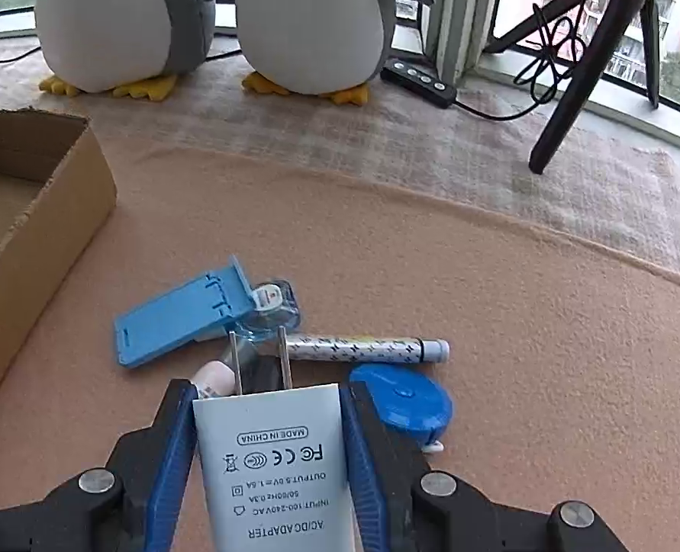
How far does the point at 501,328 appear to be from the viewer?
25.1 centimetres

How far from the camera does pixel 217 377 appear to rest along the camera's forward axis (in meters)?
0.21

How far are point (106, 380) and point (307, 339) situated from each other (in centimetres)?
10.8

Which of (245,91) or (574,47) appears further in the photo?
(245,91)

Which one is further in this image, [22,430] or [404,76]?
[404,76]

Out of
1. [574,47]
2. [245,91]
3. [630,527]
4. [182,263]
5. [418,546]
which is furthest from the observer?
[245,91]

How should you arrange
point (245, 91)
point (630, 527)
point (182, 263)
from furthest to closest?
point (245, 91) → point (182, 263) → point (630, 527)

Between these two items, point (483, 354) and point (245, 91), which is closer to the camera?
point (483, 354)

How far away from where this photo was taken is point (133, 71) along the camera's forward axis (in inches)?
13.72

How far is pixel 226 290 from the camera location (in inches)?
9.40

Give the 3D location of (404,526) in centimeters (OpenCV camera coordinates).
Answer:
(1.2, 4.2, 7.2)

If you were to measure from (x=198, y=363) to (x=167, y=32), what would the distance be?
272mm

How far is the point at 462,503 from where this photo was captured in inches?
2.93

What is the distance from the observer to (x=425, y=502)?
0.07 m

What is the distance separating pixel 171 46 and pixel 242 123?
0.314 feet

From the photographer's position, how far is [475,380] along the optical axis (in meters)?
0.23

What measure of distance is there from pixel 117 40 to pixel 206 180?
16.1cm

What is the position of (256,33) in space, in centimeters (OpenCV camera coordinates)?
(-5.8, -18.6, 32.4)

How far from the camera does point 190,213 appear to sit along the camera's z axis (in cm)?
28.7

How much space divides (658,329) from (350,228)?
21.4cm

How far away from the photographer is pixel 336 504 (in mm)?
102

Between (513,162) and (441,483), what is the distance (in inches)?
11.95

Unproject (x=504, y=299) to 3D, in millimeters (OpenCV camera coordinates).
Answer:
(96, 13, 263)
